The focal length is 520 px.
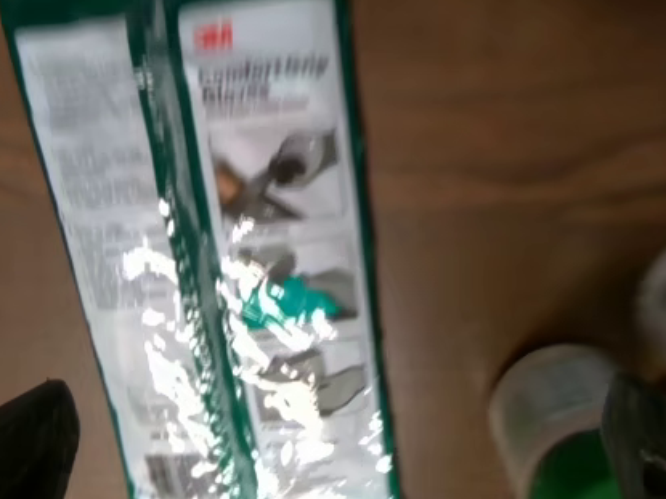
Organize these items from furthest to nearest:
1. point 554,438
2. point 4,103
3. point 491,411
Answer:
point 491,411 > point 4,103 > point 554,438

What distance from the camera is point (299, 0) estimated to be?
0.193 m

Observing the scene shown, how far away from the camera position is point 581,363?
0.739 ft

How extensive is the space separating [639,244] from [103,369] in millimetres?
249

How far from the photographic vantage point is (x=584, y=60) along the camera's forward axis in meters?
0.206

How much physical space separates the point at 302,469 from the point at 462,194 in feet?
0.496

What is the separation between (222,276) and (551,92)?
157 millimetres

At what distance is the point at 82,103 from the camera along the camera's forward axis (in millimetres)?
207

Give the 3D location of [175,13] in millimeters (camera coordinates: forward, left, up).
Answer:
(196, 60, 91)

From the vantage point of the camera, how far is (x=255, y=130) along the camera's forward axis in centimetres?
20.6

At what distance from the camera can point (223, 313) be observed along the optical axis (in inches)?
9.00

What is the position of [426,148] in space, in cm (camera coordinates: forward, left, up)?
(22.0, -3.9, 4.3)

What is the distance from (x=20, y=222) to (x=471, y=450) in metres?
0.244

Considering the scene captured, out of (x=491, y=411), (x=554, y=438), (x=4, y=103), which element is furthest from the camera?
(x=491, y=411)

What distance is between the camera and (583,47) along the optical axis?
20.5cm

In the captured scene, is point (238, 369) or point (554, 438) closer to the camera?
point (554, 438)

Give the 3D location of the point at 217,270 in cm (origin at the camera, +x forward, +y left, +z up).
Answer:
(22.3, 4.9, -0.9)

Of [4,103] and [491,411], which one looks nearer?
[4,103]

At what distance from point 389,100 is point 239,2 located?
70 millimetres

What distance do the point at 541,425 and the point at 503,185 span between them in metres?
0.098

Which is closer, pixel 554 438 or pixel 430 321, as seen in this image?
pixel 554 438

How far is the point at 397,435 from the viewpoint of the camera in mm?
264

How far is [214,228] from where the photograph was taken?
21.7cm
